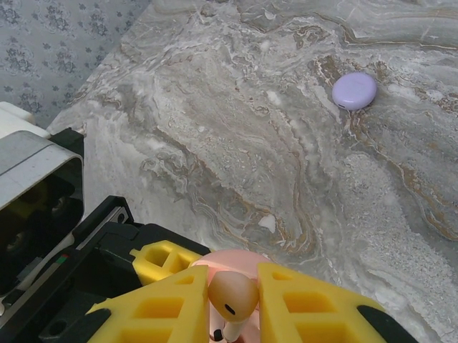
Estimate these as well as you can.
Q1. The gripper tips — how far from the purple disc? Answer in millimeters. Roughly is fine. Reply in plain English.
A1. The Euclidean distance from the gripper fingertips to the purple disc is 308 millimeters.

